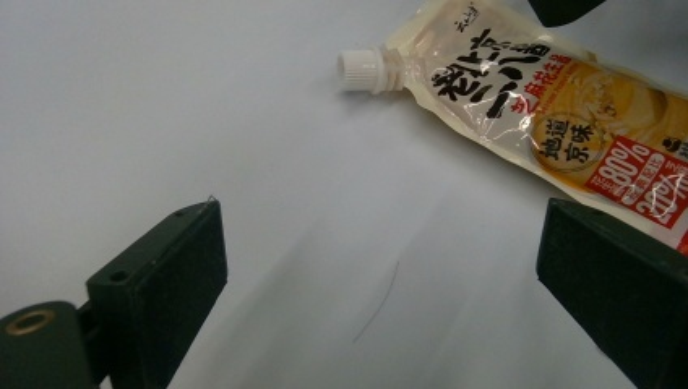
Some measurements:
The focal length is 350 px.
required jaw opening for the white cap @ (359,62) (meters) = 0.021
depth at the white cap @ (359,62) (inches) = 6.1
